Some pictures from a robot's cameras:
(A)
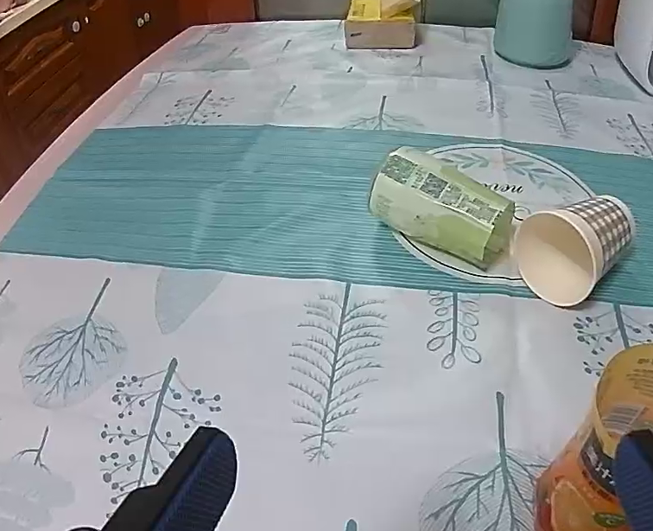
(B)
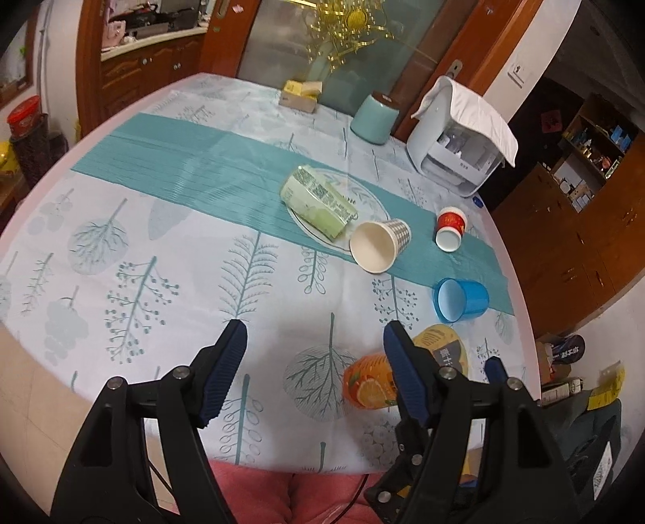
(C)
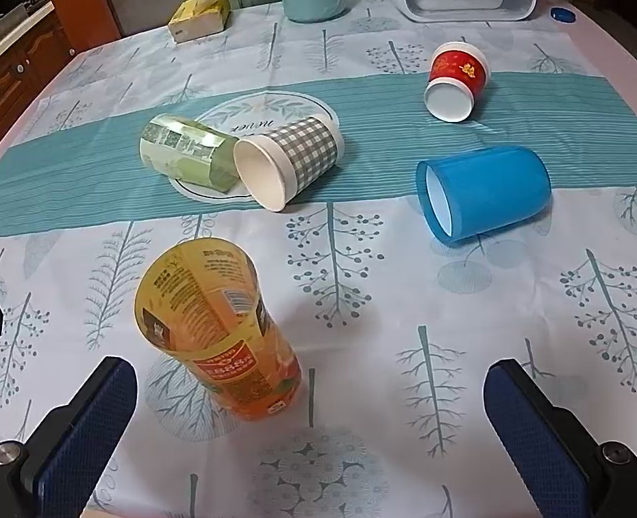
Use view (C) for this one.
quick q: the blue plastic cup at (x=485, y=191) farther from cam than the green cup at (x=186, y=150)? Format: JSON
{"result": false}

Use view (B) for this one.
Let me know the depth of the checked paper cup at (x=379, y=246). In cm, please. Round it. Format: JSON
{"result_cm": 43}

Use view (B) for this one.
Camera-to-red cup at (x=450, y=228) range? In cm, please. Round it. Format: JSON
{"result_cm": 56}

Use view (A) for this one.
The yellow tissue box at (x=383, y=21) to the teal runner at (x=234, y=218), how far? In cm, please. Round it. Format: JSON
{"result_cm": 54}

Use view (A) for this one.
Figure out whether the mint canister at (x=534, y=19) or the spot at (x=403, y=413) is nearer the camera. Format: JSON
{"result": "spot at (x=403, y=413)"}

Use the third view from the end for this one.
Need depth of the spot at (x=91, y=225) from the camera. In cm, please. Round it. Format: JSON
{"result_cm": 63}

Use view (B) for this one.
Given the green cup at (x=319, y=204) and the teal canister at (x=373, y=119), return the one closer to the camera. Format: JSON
{"result": "green cup"}

